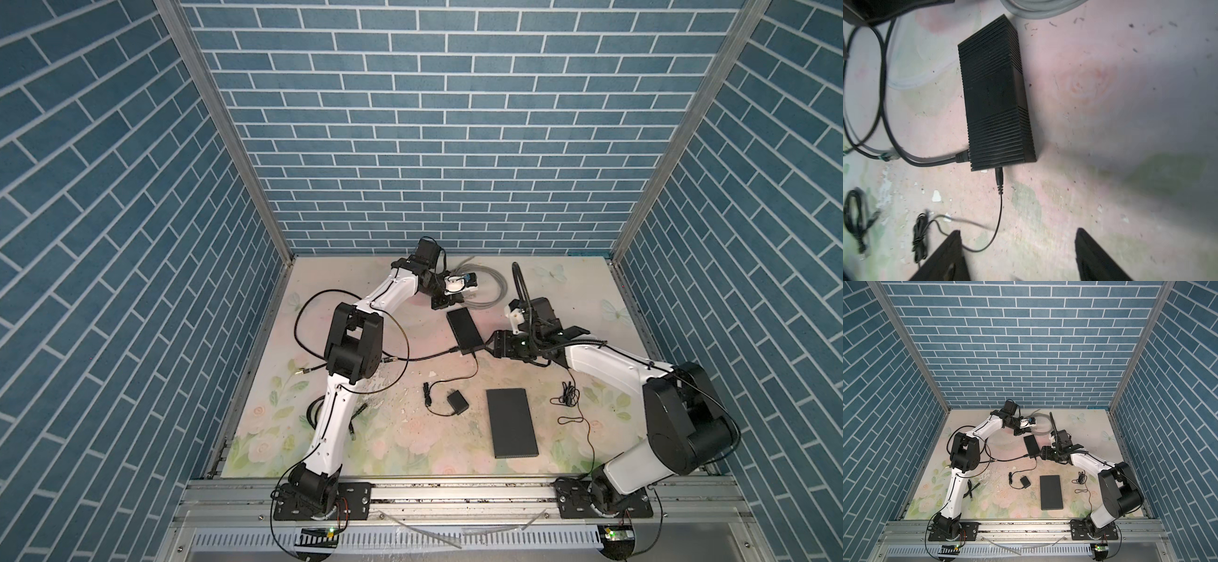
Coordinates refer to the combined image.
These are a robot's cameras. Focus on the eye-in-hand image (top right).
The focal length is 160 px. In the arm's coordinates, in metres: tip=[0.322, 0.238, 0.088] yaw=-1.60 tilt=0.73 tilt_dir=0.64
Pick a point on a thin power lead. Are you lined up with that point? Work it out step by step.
Thin power lead: pixel (999, 177)
Going straight down, the gripper lands at: (1049, 206)
Error right in the picture ≈ -0.048 m
Error up in the picture ≈ 0.026 m
Picture right, in the arm's axes = (cos(yaw), sin(yaw)) = (cos(-1.60), sin(-1.60)) = (-0.029, -1.000)
Picture up, in the arm's axes = (-sin(yaw), cos(yaw)) = (1.000, -0.029)
Move = error right · picture right + error up · picture up = -0.048 · (-0.029, -1.000) + 0.026 · (1.000, -0.029) = (0.027, 0.047) m
New position = tip + move = (0.322, 0.238) + (0.027, 0.047) = (0.349, 0.285) m
Length of the move = √(0.027² + 0.047²) = 0.054 m
Lined up (within 0.02 m)? 0.054 ≥ 0.02, so no
